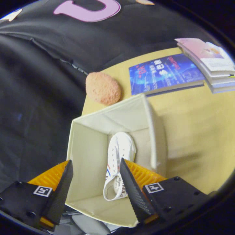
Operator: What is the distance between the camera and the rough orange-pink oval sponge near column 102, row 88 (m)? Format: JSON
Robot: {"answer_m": 0.393}
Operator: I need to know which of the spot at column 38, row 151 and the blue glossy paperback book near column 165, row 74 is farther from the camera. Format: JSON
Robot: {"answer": "spot at column 38, row 151"}
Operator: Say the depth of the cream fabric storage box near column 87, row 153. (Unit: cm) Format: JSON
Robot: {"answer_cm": 26.2}
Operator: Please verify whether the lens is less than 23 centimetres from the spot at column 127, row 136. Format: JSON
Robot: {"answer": false}
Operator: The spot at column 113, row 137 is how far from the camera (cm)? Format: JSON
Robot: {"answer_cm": 34.1}
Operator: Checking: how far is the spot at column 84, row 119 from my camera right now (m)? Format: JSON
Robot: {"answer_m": 0.243}
